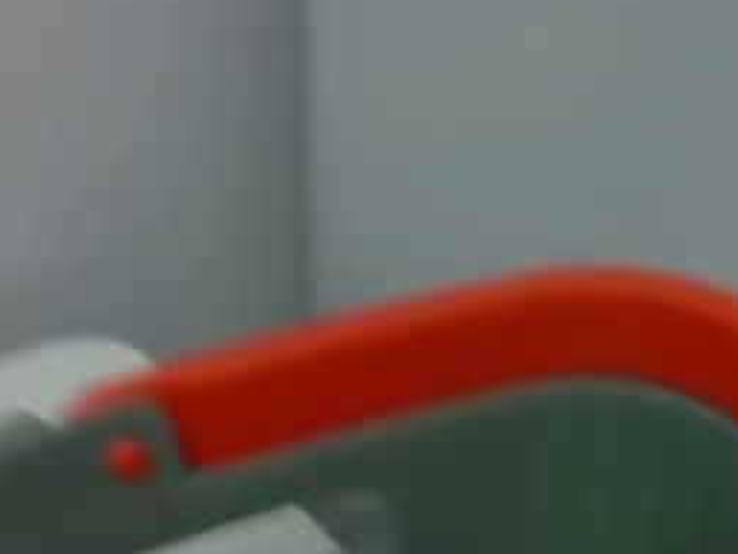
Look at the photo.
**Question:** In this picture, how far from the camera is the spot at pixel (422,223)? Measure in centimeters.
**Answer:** 60.6 cm

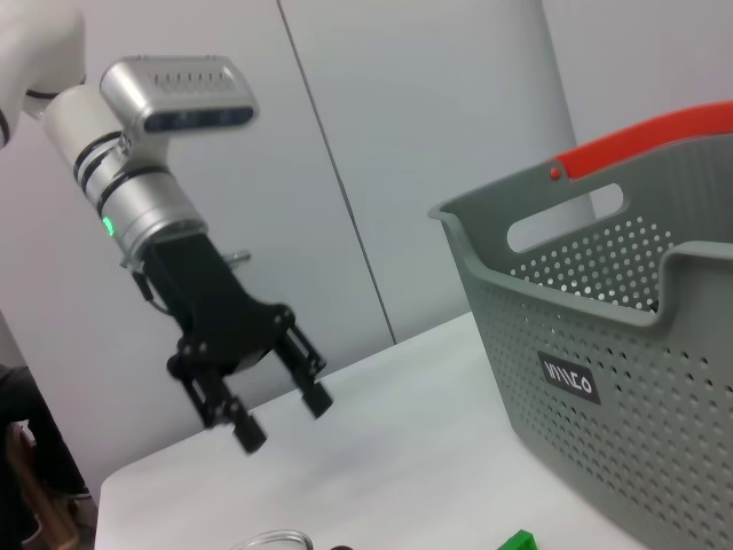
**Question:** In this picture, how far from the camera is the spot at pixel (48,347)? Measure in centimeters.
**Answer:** 77.4 cm

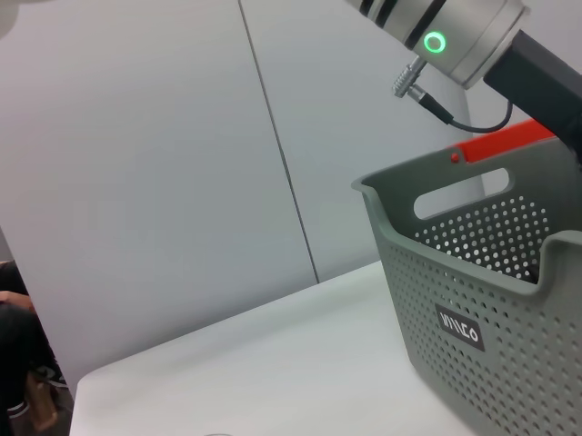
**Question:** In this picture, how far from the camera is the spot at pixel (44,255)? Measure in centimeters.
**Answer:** 76.9 cm

